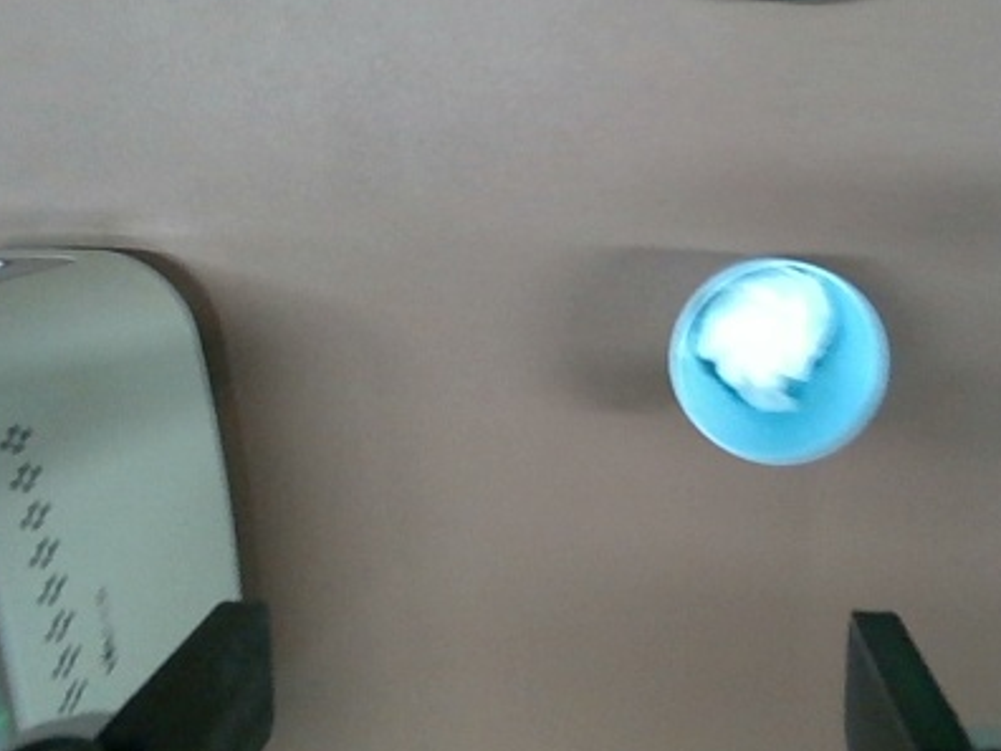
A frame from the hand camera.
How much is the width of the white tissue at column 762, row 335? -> Measured across, the white tissue at column 762, row 335 comes to 2.0 in.
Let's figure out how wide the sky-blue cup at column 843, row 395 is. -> Measured across, the sky-blue cup at column 843, row 395 comes to 3.3 in.
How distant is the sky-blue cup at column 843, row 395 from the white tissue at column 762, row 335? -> Measured point to point, the white tissue at column 762, row 335 and the sky-blue cup at column 843, row 395 are 1.7 in apart.
